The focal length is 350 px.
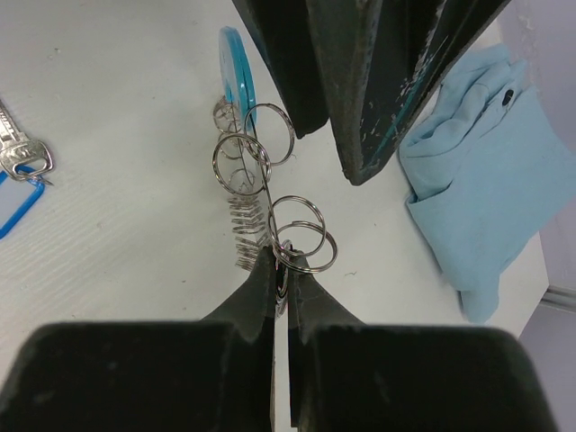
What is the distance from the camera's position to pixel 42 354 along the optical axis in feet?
0.11

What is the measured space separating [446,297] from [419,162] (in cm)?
20.4

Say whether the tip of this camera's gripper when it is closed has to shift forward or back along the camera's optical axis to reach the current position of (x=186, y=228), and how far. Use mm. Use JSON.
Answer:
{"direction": "forward", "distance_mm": 106}

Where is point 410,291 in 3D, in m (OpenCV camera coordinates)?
(0.145, 0.087, 0.414)

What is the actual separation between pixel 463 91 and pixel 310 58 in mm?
350

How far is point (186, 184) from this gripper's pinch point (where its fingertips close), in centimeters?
13.2

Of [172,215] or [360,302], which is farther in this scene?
[360,302]

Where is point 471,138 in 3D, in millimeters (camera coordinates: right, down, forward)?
(194, -84, 369)

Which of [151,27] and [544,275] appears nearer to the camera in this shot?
[151,27]

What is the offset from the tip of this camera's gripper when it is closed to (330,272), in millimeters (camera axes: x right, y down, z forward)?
(43, 36, 190)

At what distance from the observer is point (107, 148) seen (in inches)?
8.73

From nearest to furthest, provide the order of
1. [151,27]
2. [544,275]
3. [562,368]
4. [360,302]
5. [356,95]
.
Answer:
[356,95]
[151,27]
[360,302]
[562,368]
[544,275]

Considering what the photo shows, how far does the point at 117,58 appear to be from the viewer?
0.722 ft

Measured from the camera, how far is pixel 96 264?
0.22 meters

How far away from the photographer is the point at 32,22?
0.20 m

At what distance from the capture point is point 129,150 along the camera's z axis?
0.23 metres

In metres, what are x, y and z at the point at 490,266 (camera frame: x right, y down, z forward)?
(0.239, 0.059, 0.411)

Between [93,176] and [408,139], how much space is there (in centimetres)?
29.2

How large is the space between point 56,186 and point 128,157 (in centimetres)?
4.5

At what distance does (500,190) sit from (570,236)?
0.981ft

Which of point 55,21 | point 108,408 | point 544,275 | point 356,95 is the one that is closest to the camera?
point 108,408

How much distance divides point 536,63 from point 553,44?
0.096 feet

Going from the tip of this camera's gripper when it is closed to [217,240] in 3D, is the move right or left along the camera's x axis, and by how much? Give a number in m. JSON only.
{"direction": "left", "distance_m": 0.052}

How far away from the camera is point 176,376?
31 mm

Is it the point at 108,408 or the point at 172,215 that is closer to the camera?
the point at 108,408

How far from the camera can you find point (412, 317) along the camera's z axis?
421 mm

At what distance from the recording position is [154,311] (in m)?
0.25
